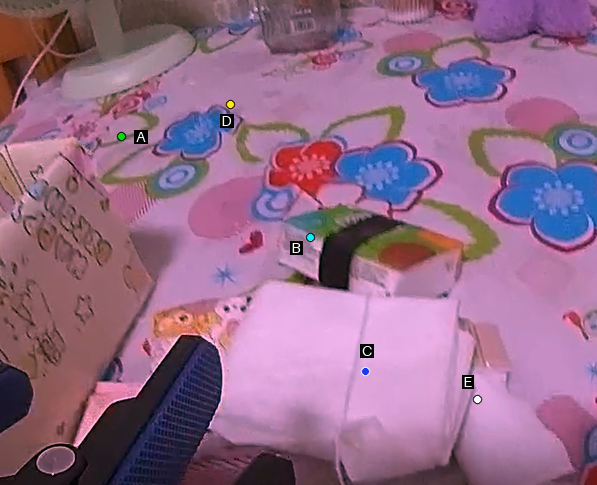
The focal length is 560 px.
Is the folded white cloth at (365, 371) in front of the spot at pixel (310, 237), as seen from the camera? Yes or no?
Yes
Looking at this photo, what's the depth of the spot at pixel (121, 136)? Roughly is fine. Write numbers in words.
Forty-nine centimetres
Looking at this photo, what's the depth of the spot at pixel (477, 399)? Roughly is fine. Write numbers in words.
Nineteen centimetres
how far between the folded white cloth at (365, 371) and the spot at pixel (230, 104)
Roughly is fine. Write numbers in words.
Thirty-five centimetres
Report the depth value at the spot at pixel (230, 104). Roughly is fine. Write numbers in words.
Forty-nine centimetres
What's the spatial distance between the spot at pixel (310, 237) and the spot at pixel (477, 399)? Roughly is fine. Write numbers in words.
Eleven centimetres
